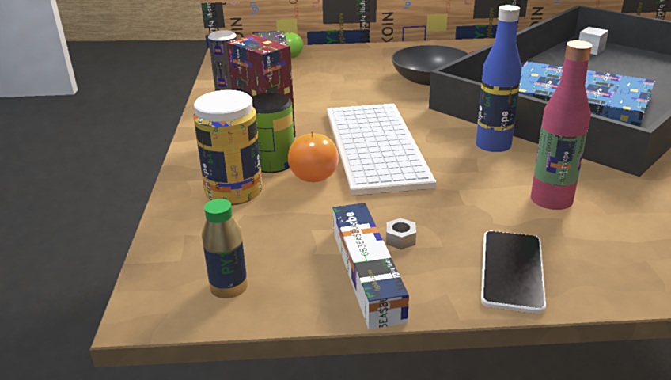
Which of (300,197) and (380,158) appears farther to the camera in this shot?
(380,158)

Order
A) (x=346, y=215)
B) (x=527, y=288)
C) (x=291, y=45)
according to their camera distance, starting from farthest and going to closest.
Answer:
(x=291, y=45), (x=346, y=215), (x=527, y=288)

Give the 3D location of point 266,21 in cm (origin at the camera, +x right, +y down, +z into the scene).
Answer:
(-17.3, -42.0, 157.7)

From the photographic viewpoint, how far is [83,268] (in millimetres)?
1853

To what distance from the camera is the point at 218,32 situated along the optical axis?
1216 mm

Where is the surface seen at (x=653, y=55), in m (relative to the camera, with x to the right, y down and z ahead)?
(0.720, -0.303, 1.429)

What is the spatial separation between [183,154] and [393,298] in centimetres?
53.3

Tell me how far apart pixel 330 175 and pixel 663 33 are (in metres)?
0.934

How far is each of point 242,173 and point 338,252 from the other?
0.620ft

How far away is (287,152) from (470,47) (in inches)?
27.95

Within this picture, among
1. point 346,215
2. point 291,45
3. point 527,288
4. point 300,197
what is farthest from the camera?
point 291,45

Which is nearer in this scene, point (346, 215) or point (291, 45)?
point (346, 215)

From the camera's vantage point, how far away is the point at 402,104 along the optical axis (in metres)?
1.234

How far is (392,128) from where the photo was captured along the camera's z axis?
3.611 feet

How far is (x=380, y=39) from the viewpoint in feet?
5.299

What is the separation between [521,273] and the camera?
30.10 inches

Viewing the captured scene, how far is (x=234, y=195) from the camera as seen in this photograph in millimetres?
913

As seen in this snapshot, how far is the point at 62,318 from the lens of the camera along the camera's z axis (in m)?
1.670

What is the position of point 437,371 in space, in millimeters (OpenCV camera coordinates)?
(240, 426, 1483)

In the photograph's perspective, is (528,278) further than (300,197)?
No

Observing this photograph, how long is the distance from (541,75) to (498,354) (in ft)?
2.229

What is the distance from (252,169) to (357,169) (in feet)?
0.550

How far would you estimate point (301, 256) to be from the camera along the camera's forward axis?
81.7cm
